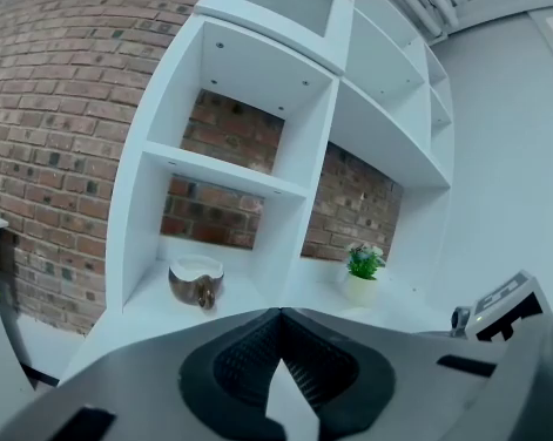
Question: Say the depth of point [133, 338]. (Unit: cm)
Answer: 16.5

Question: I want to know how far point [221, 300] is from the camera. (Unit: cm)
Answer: 31.6

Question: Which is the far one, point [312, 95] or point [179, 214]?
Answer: point [179, 214]

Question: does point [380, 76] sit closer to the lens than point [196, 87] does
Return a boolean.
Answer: false

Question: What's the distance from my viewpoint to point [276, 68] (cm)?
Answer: 28.7

